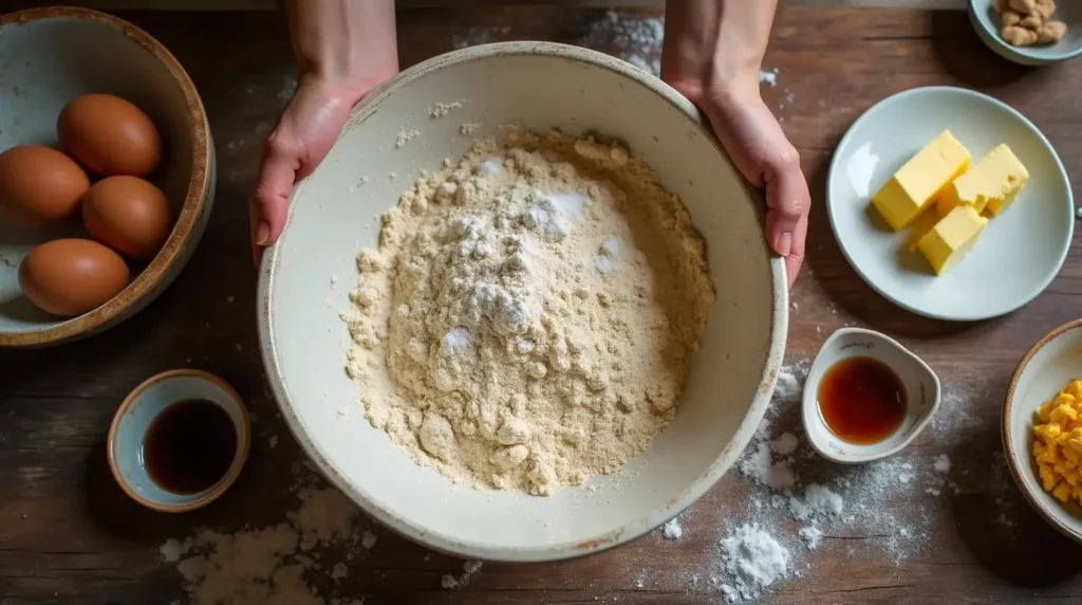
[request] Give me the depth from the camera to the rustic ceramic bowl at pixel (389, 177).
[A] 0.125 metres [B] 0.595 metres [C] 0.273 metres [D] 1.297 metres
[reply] [B]
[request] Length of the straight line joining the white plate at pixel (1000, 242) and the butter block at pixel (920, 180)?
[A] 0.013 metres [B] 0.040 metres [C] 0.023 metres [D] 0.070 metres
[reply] [D]
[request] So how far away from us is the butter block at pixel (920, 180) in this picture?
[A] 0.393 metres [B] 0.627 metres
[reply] [B]
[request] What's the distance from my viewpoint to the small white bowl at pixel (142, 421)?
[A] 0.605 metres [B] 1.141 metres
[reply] [A]
